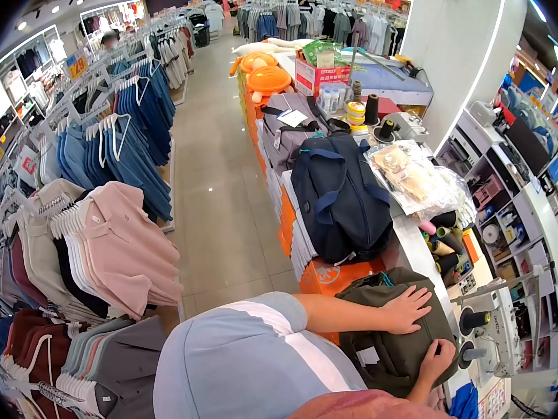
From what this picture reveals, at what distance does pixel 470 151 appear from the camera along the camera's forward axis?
139.0 centimetres

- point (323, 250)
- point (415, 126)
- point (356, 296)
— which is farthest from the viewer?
point (415, 126)

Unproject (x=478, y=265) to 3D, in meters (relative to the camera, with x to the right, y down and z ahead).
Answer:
(1.009, 0.268, 0.705)

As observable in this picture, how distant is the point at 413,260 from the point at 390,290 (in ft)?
0.685

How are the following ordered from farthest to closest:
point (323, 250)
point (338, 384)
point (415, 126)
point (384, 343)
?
point (415, 126)
point (323, 250)
point (384, 343)
point (338, 384)

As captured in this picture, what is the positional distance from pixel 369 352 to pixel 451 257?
0.494 meters

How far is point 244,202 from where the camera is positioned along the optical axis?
183.1cm

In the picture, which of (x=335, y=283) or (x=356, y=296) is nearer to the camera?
(x=356, y=296)

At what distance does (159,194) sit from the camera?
1.222m

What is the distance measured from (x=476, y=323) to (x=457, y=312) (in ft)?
0.369

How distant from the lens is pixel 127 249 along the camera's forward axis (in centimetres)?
68.2

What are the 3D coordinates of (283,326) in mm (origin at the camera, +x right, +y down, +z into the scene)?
(5, 146, 242)

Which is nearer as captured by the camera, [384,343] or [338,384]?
[338,384]

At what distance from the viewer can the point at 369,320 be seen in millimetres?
410

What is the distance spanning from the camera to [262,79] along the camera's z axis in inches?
47.70

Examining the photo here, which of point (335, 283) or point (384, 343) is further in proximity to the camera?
point (335, 283)

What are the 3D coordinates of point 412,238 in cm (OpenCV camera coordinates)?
(50.4, 10.4, 69.7)

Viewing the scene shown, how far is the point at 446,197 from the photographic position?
0.655 meters

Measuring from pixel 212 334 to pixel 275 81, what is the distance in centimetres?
139.3

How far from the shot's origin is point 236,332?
182 mm

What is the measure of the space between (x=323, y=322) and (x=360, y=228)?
0.348 meters

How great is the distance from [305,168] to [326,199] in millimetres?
185

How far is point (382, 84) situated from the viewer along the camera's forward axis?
5.046ft
